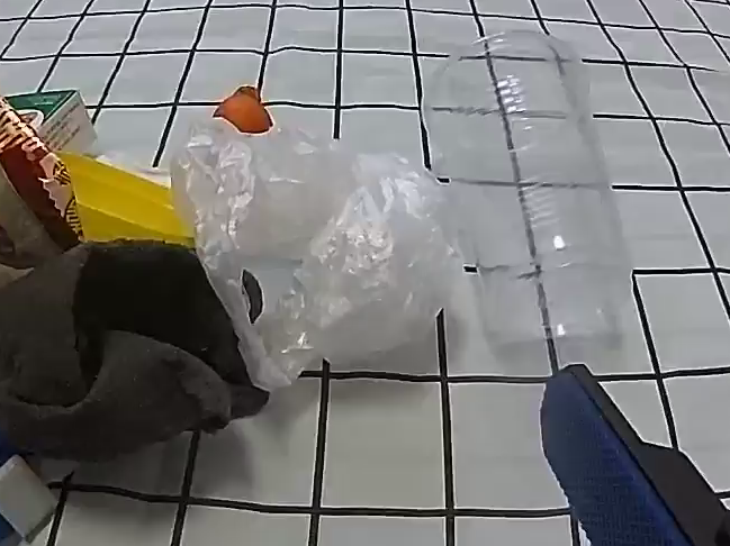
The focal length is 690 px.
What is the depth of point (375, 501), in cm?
18.7
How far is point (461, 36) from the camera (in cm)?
35.7
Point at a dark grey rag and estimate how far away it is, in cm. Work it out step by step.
Pixel: (106, 352)
Edge pixels: (51, 260), (141, 445)
Apparent size = √((141 - 51)² + (445 - 260)²) = 206 px
True size ≈ 5.3 cm
Distance = focal length · true size / apparent size = 690 · 5.3 / 206 = 17.8 cm
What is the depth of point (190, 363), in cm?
17.6
